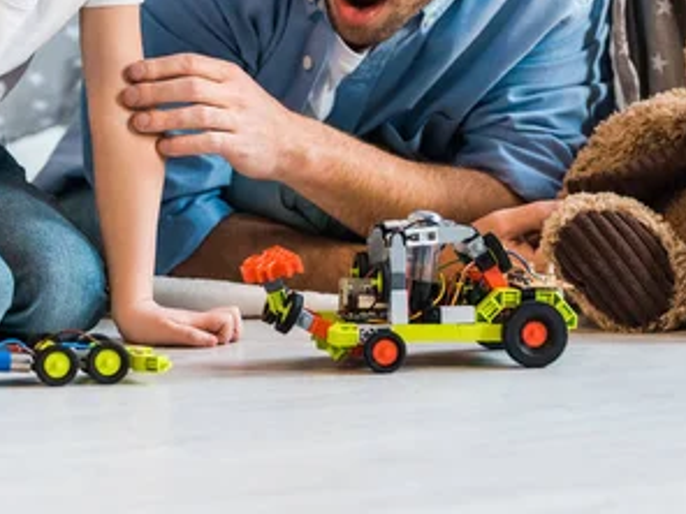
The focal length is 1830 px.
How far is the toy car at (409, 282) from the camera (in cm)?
167.4
